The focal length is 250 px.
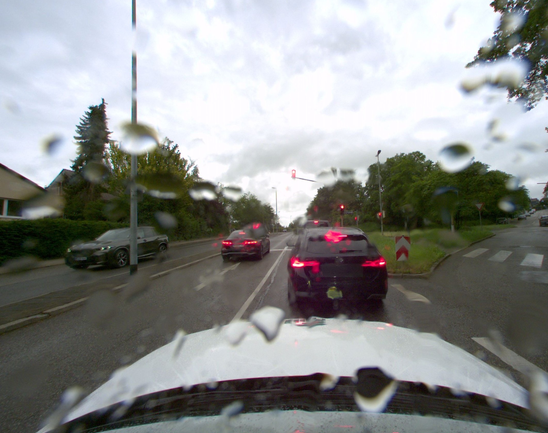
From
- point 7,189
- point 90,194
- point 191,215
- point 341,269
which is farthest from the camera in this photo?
point 191,215

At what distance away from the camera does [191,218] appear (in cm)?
3754

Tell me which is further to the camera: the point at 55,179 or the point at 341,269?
the point at 55,179

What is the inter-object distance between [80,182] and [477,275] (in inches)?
1329

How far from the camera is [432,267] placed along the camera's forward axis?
23.8 ft

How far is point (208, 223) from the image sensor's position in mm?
42325

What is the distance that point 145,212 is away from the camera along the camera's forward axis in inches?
983

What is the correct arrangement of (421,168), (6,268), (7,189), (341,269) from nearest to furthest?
1. (341,269)
2. (6,268)
3. (7,189)
4. (421,168)

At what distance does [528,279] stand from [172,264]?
1148cm

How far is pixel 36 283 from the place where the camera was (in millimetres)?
8900

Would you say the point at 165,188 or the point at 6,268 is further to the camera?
the point at 165,188

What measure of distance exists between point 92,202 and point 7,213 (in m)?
5.18

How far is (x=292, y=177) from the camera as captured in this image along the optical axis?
63.9ft

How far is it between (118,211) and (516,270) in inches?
1073

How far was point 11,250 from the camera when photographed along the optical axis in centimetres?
1393

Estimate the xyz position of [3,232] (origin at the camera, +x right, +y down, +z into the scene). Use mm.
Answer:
(-12889, 771, 13640)

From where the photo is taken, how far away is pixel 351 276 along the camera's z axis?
4070 millimetres

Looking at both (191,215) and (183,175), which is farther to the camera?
(191,215)

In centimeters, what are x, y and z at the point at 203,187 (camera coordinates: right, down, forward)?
(-1034, -426, 3950)

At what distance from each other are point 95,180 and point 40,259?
1446 cm

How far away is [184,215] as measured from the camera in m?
33.0

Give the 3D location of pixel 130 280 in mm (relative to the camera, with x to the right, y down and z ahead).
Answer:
(-4027, 1804, 7574)

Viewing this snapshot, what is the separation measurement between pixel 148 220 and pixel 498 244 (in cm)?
2768
